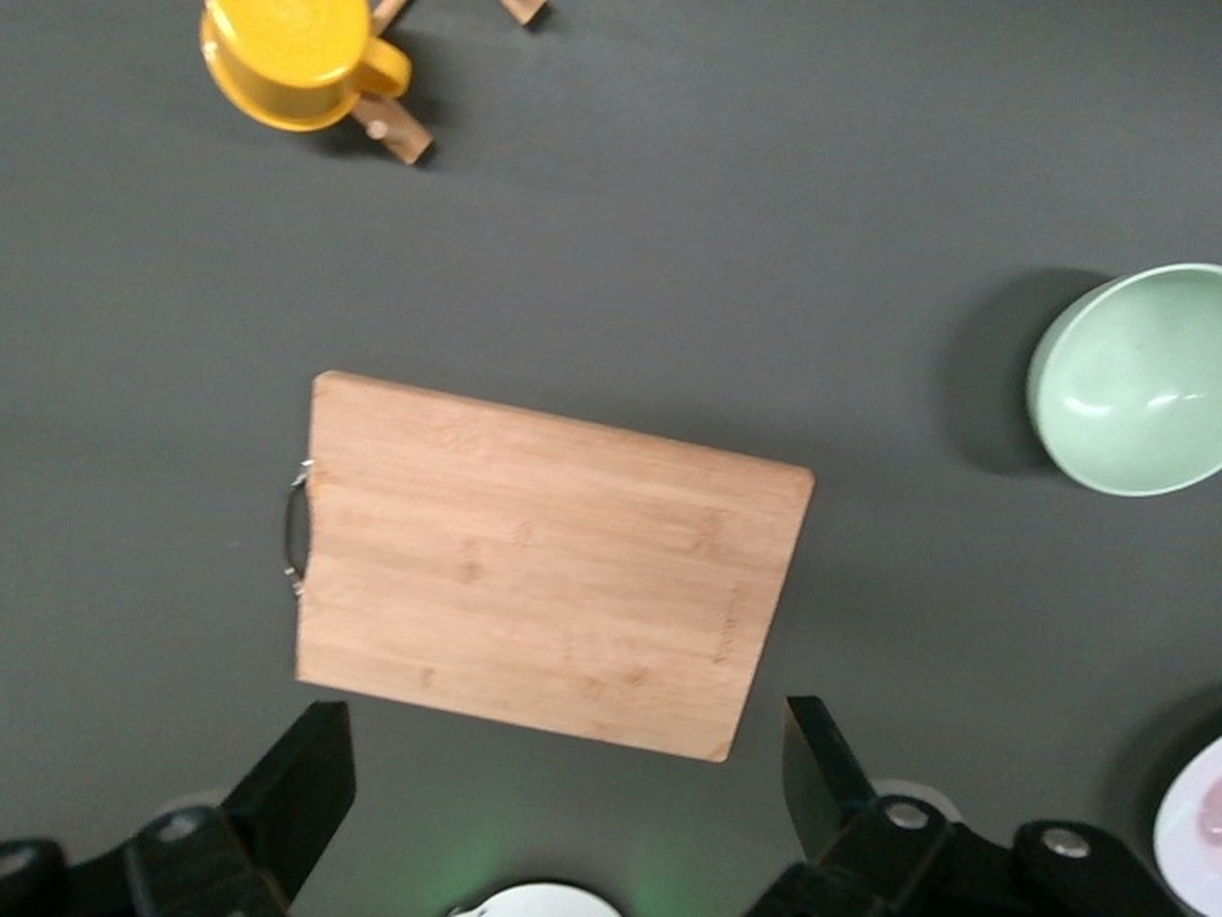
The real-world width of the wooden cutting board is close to 0.326 metres.
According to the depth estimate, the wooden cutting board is 0.515 metres from the camera.
